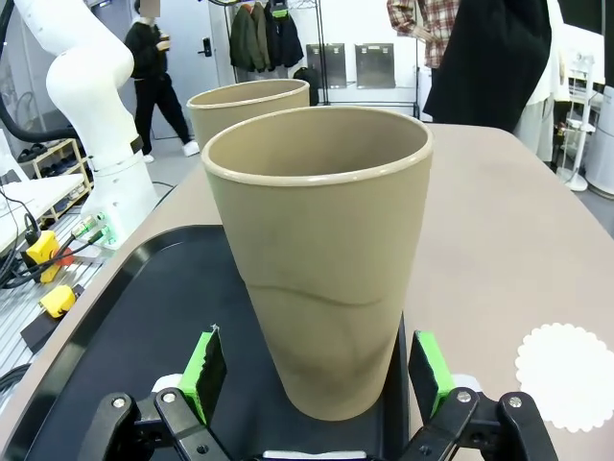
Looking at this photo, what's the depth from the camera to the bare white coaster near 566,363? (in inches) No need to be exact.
about 7 in
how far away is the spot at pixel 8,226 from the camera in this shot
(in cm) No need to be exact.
about 70 cm
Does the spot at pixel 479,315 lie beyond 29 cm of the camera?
no
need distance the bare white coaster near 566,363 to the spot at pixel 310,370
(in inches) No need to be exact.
about 7 in
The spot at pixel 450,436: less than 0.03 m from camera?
no
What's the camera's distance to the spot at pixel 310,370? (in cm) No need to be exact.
about 15 cm
